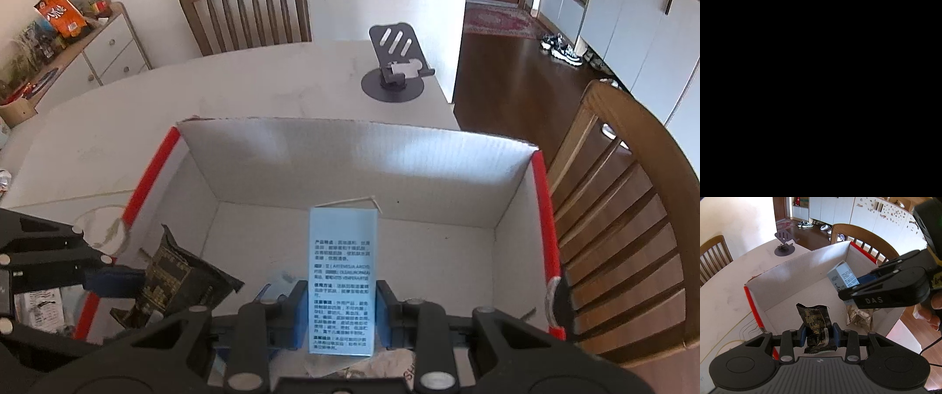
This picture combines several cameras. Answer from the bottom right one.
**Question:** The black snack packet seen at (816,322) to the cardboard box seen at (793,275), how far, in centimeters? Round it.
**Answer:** around 15 centimeters

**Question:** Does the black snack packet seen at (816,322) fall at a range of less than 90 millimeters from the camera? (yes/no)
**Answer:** no

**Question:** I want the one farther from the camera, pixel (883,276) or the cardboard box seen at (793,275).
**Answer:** the cardboard box seen at (793,275)

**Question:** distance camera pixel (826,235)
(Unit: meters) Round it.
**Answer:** around 1.95 meters

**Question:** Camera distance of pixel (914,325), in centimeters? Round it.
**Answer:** around 109 centimeters

